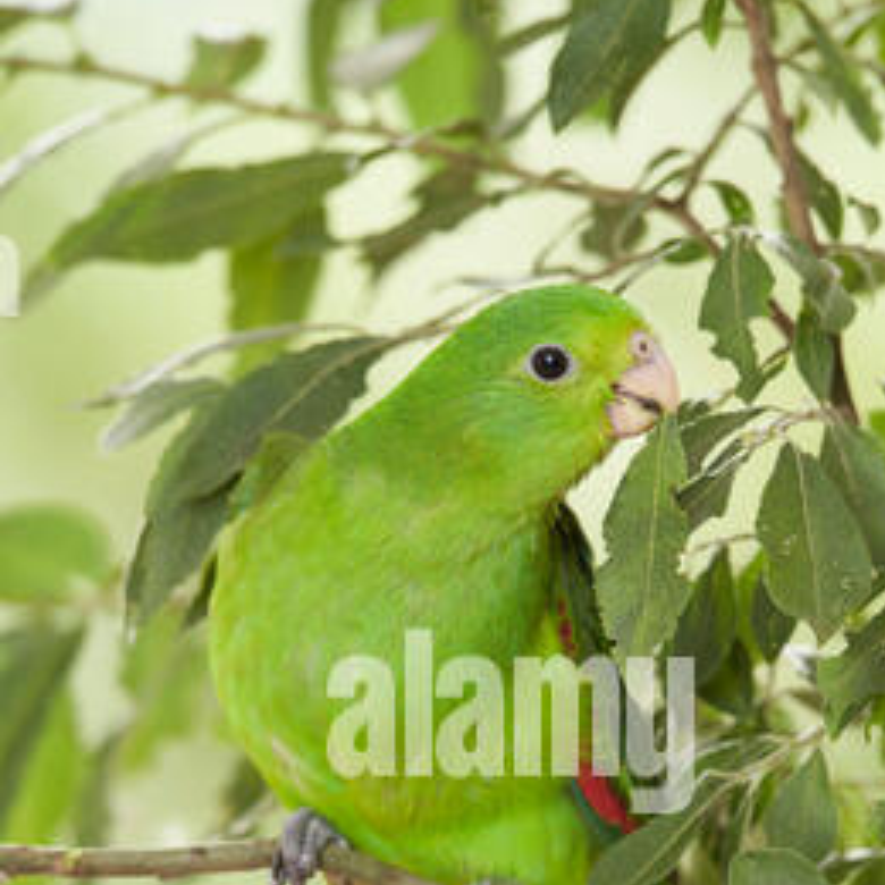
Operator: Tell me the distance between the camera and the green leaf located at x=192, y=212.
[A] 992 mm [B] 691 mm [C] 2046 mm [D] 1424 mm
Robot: B
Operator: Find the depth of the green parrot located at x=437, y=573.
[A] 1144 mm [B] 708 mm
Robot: B
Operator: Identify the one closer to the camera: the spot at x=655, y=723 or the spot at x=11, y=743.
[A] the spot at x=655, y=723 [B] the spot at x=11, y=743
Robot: A
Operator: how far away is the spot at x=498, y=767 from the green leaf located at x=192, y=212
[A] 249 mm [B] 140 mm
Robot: B
